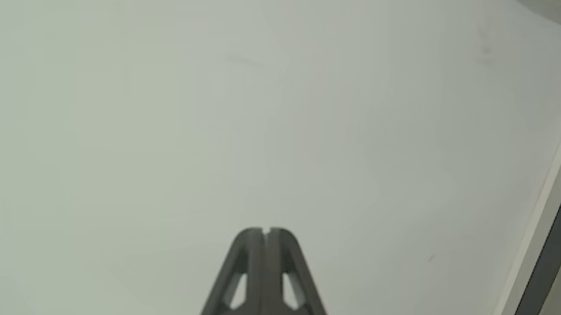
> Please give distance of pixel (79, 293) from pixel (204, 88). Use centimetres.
33.5
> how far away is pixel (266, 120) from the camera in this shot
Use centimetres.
58.4
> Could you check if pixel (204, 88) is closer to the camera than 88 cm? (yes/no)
yes
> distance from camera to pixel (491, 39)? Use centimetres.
56.9
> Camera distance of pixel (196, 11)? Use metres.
0.538
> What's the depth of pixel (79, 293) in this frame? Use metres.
0.655
